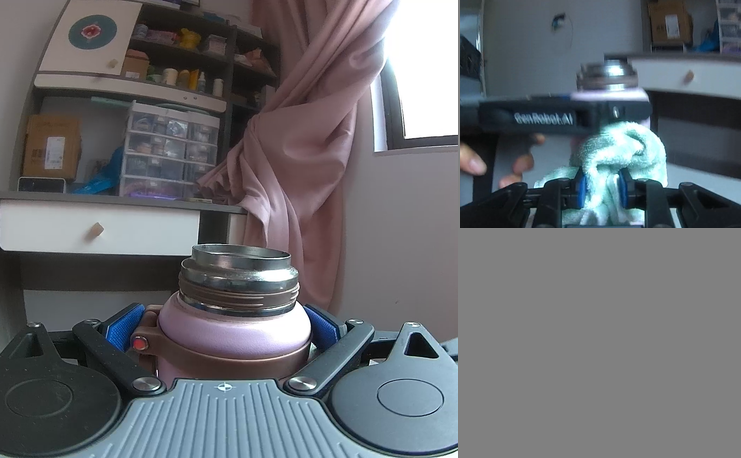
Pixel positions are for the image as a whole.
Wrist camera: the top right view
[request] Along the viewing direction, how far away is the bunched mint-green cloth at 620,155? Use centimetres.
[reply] 11
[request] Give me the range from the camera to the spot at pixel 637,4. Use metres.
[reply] 1.37
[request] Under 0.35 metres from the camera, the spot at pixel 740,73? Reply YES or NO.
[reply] NO
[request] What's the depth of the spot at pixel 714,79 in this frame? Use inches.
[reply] 25
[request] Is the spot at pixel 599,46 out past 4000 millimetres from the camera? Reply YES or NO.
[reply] NO
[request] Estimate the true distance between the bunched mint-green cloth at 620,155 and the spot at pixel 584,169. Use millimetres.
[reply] 22
